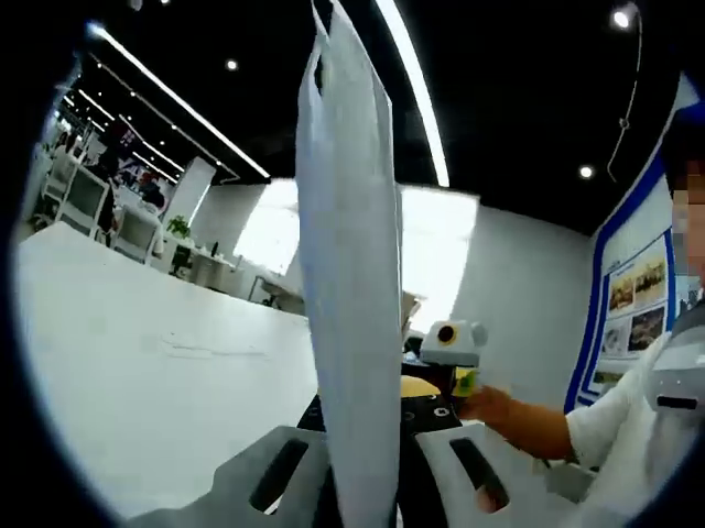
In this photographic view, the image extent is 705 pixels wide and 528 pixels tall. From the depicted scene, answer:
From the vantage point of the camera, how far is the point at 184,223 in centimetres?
252.9

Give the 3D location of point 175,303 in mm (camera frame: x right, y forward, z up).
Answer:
(-573, 481, -110)

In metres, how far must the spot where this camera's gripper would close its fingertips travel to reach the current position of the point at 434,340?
0.203

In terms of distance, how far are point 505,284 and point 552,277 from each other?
575 millimetres

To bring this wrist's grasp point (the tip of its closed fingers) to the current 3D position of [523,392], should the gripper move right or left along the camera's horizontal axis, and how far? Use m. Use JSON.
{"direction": "right", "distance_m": 1.477}

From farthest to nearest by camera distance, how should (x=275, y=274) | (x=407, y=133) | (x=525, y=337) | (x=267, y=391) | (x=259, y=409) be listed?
(x=275, y=274)
(x=407, y=133)
(x=525, y=337)
(x=267, y=391)
(x=259, y=409)

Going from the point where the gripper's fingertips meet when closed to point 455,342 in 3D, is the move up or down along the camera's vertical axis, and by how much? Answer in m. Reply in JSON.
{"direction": "down", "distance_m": 0.053}

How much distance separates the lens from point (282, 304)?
2.900 meters

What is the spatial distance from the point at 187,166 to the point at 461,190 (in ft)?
19.248

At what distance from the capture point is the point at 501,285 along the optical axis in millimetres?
2177

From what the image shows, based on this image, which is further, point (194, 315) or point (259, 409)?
point (194, 315)

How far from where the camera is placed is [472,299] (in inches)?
89.45

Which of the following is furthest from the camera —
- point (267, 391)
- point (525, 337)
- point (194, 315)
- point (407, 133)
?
point (407, 133)

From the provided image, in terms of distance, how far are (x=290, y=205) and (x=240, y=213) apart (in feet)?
5.126

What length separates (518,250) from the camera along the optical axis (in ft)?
7.258

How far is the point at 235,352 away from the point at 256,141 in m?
4.132

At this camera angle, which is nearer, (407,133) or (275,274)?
(407,133)

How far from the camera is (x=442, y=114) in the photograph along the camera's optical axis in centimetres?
197.7

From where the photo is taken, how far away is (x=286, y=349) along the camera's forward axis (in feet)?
2.138

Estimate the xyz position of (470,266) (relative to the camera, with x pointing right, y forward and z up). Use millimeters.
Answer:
(1061, 2393, -18)

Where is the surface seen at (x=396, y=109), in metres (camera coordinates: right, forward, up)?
(0.240, 2.117, 1.700)

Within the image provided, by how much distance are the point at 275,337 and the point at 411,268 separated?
2.122 metres

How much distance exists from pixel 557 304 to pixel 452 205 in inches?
68.88

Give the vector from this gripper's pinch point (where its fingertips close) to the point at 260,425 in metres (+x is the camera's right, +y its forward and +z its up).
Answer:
(-0.155, 0.112, -0.172)

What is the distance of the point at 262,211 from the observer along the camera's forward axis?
417.7 centimetres

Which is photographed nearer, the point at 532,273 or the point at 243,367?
the point at 243,367

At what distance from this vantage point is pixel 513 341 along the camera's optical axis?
1924mm
